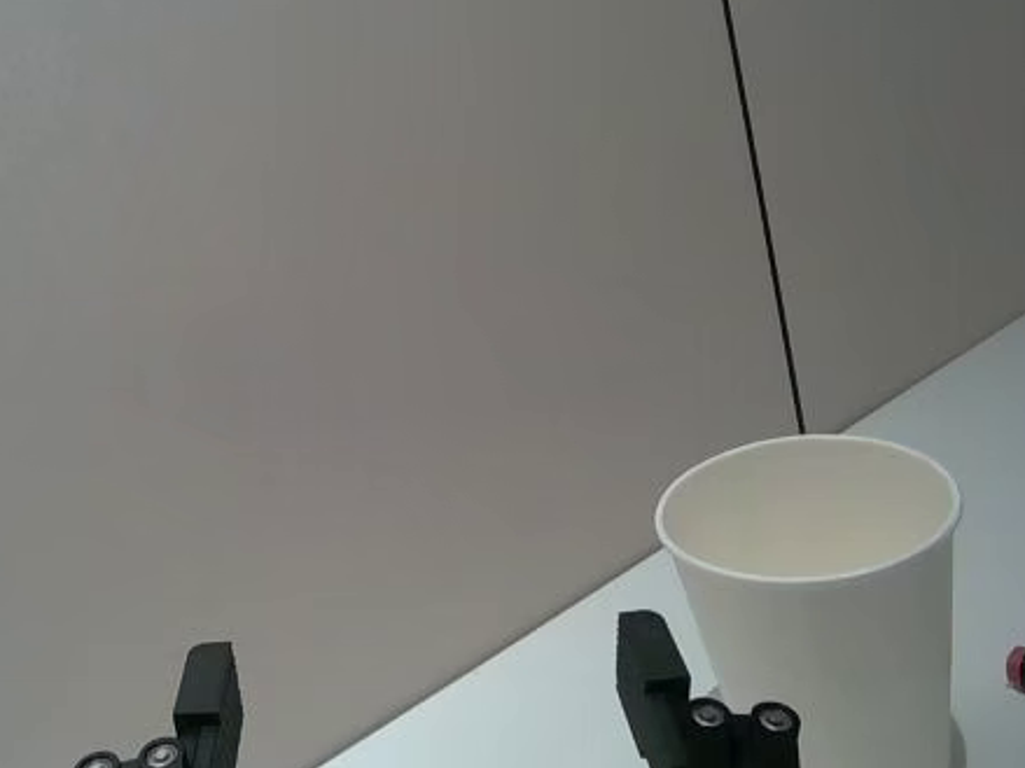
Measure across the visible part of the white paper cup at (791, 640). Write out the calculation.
Actual size ≈ 7.1 cm
Edge pixels: (703, 640), (949, 640)
Size in the image = 949 - 703 = 246 px
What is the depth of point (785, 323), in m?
0.51
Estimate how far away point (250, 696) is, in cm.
38.0
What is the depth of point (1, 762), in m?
0.33
